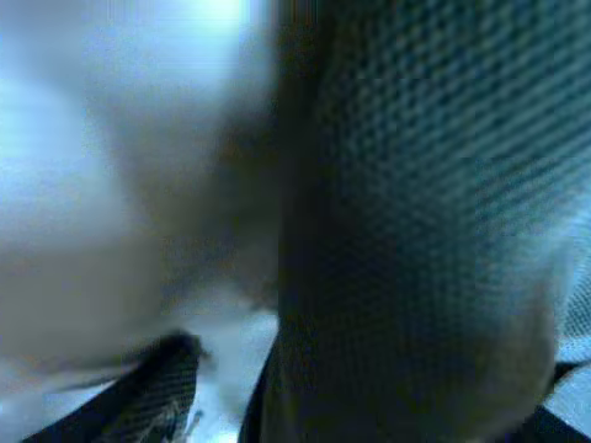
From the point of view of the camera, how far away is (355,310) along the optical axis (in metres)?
0.07

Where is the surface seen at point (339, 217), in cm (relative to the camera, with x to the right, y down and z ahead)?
(0.7, -0.1, 6.2)

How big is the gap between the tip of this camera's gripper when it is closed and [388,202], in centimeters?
5.3

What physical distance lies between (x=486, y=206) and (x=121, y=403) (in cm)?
6.7

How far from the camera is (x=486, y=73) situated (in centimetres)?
5.0

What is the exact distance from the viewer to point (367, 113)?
55mm

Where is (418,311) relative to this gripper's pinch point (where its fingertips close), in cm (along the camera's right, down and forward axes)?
(1.5, -2.0, -3.3)

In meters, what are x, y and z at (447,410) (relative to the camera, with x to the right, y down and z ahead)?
(0.025, 0.031, 0.064)

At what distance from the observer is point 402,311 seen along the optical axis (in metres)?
0.06

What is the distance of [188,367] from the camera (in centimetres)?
9.0

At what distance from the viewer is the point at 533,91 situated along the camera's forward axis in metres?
0.05

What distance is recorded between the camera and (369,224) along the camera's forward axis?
2.37 inches

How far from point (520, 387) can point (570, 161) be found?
0.04 meters

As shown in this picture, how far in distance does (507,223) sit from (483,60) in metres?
0.02

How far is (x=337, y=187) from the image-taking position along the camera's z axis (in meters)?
0.06

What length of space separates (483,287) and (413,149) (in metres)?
0.03

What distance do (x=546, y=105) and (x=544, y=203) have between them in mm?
15

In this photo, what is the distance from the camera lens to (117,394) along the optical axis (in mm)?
70

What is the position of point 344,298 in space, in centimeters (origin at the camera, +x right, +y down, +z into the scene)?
(0.8, 1.3, 6.5)
